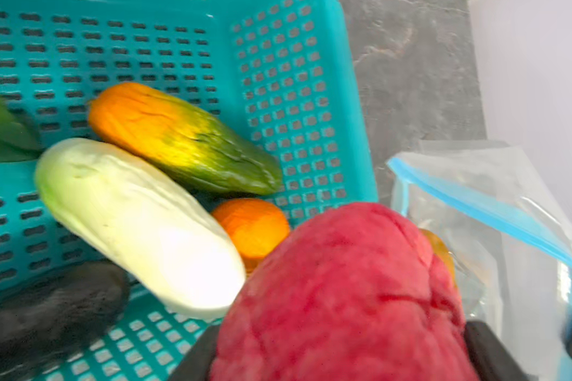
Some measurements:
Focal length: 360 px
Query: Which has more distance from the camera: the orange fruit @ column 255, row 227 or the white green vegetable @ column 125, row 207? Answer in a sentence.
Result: As for the white green vegetable @ column 125, row 207 and the orange fruit @ column 255, row 227, the farther away is the orange fruit.
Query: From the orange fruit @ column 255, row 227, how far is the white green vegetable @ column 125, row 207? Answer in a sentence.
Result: The Euclidean distance from the orange fruit @ column 255, row 227 to the white green vegetable @ column 125, row 207 measures 79 mm.
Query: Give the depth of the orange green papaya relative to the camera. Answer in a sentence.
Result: In camera coordinates, the orange green papaya has a depth of 225 mm.
